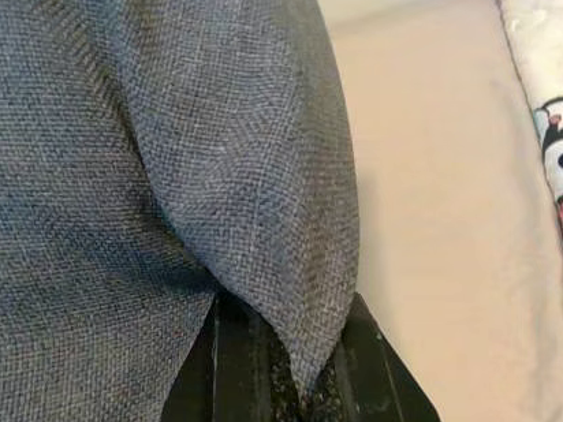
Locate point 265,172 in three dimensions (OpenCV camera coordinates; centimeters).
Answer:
(-0.2, -0.5, 7.8)

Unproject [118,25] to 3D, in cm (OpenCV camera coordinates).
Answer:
(-2.5, -2.8, 8.1)

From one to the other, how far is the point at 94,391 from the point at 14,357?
0.01m

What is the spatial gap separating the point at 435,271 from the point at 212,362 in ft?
1.46

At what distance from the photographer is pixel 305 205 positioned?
0.08 meters

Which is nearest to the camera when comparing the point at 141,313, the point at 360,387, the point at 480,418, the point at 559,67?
the point at 360,387

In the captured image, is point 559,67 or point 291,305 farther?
point 559,67

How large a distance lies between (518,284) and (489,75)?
315 millimetres

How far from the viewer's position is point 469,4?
83.3 cm

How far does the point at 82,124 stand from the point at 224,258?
30mm

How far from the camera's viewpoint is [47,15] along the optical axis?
0.08 metres

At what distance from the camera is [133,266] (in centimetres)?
8.9

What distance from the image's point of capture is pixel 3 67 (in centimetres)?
7.6

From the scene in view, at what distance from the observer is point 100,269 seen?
0.283 ft

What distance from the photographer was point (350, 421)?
6.7 cm

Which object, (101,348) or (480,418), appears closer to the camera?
(101,348)

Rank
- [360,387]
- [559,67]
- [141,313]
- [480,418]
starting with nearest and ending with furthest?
[360,387]
[141,313]
[480,418]
[559,67]

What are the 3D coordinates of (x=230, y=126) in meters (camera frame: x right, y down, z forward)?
(-0.008, -0.013, 0.082)

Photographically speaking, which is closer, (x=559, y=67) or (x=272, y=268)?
(x=272, y=268)

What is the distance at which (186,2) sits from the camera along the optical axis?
8.8cm

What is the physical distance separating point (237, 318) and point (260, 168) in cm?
2.2

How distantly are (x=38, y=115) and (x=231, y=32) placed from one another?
3.3 cm

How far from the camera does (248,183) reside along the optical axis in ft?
0.25
